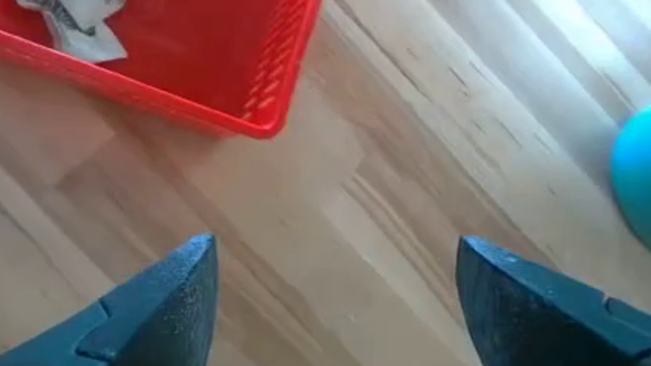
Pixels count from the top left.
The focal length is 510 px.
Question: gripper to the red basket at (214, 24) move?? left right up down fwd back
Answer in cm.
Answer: Left 5.1 cm, up 3.6 cm, forward 15.9 cm

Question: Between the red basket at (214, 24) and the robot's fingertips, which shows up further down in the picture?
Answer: The robot's fingertips

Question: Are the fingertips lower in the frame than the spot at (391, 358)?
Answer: No

